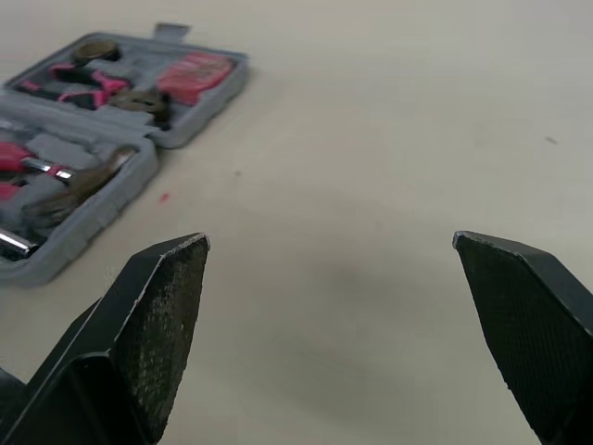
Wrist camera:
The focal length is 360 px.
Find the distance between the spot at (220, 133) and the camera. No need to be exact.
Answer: 269 mm, roughly.
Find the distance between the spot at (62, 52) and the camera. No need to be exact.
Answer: 343 mm, roughly.
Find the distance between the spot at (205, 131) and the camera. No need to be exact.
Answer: 273 mm, roughly.
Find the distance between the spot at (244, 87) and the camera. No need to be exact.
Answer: 303 mm, roughly.
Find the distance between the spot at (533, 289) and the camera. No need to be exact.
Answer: 68 mm, roughly.
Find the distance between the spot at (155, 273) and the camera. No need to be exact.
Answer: 68 mm, roughly.
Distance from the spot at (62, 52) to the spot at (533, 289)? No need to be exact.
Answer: They're about 422 mm apart.
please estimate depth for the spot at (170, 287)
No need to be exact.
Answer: That's 74 mm.
